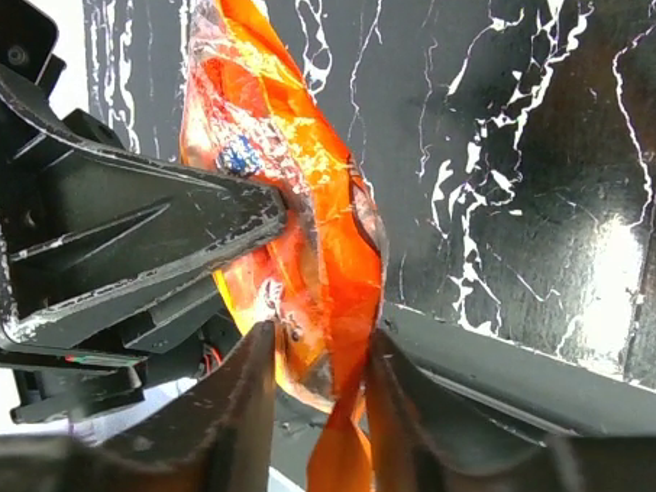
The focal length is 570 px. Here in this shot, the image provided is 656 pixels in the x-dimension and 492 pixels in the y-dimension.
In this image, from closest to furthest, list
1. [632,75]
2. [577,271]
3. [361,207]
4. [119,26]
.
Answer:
[361,207], [632,75], [577,271], [119,26]

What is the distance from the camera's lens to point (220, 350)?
0.468 m

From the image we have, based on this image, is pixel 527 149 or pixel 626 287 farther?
pixel 527 149

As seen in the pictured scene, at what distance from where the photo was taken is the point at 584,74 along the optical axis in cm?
23.5

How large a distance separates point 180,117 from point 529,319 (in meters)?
0.342

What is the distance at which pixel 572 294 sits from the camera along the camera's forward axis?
25.0cm

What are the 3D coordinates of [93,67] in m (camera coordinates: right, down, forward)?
(-0.250, -0.190, 0.608)

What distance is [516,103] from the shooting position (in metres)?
0.259

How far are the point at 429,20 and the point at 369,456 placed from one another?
22.9cm

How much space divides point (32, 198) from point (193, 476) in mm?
154

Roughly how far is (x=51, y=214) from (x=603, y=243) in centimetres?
21.2

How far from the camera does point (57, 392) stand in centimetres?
37.9

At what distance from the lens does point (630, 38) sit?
221 millimetres

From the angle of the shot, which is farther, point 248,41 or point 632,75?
point 632,75

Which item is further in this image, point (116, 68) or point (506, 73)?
point (116, 68)

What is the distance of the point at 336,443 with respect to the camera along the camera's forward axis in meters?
0.133

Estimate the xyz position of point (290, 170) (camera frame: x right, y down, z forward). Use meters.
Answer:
(-0.010, -0.020, 0.152)

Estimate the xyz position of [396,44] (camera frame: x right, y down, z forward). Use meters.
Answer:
(0.036, -0.108, 0.307)

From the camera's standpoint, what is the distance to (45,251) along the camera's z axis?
16.1 centimetres

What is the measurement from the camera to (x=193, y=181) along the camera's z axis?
0.164m

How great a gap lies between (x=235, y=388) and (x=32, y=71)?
201 millimetres

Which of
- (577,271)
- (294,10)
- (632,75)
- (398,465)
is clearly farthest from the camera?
(294,10)
